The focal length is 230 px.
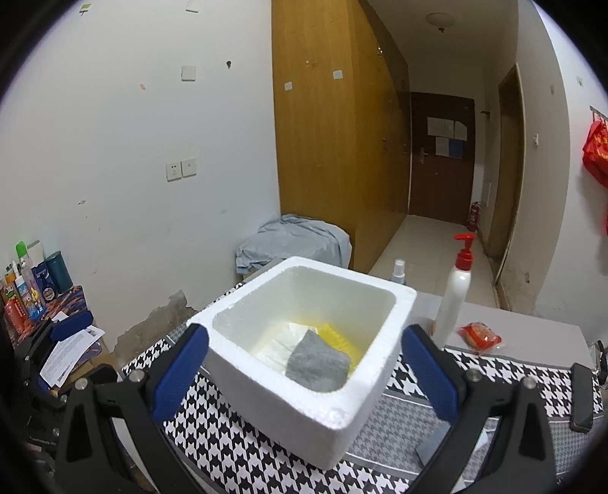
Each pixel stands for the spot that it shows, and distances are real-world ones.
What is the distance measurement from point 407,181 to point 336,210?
7.394 ft

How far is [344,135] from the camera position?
123.8cm

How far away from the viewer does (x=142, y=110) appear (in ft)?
2.272

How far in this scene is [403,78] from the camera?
221.3cm

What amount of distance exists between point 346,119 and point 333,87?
234mm

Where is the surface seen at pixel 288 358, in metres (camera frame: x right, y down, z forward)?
(-0.020, 0.130, 0.284)

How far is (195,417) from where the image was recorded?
247 millimetres

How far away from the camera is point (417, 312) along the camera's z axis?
16.93 inches

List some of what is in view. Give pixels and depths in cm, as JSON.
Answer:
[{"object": "houndstooth cloth", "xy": [243, 452], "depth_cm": 20.7}, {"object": "grey sock", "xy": [317, 367], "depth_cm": 25.9}]

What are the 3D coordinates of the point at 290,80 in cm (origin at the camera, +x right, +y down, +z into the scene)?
(-9.7, -119.2, 122.6)

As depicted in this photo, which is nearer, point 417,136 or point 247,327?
point 247,327

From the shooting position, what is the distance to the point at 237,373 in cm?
16.1

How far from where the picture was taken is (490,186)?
2202 millimetres

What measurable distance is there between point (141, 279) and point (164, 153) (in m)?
0.610

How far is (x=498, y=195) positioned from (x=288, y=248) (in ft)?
7.922

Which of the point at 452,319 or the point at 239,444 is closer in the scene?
the point at 239,444

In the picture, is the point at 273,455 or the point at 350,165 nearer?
the point at 273,455

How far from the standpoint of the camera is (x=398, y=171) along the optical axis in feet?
7.943
